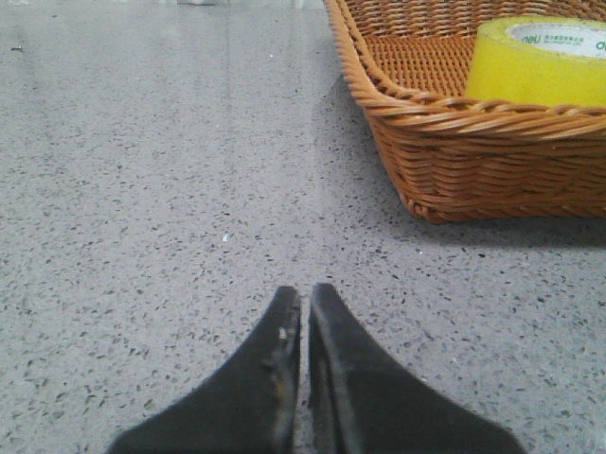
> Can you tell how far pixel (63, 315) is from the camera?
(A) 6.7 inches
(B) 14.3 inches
A
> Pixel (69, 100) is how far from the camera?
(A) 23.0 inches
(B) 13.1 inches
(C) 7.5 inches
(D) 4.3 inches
B
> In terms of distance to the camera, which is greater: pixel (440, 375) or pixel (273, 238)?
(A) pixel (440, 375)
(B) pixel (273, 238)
B
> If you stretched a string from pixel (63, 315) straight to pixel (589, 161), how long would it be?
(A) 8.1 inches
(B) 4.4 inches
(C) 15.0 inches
A
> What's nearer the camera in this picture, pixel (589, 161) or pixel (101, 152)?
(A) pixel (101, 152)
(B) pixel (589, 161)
B
